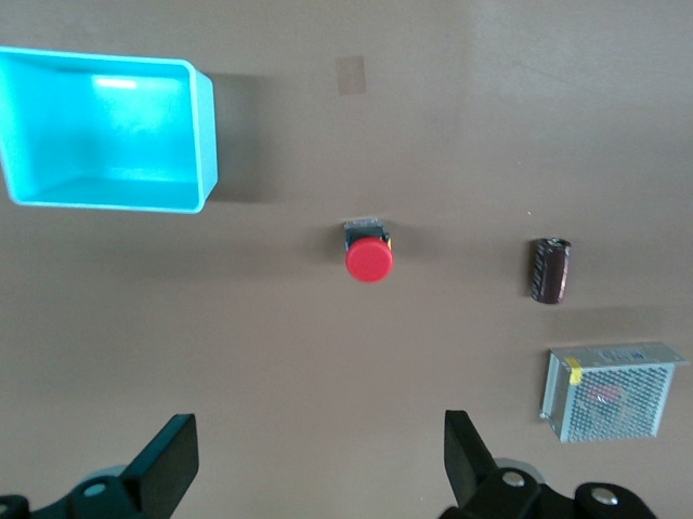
Check whether the end effector's approach axis comes within 3 cm of the red-capped button located at (369, 257). (yes/no) No
How far to go forward till I'm level with the red-capped button located at (369, 257) (centimetres)? A rough figure will do. 18 cm.
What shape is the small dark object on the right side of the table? A cylinder
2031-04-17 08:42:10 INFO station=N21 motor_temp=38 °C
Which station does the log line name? Station N21
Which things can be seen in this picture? There is a blue bin, a red push button, a dark cylinder, a perforated metal box and two black gripper fingers on a grey-brown surface.
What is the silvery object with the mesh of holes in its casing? It looks like a metal-cased power supply unit.
The distance from the gripper fingertips to the cyan bin located at (108, 136) is what (centimetres)? A rough figure will do. 34 cm.
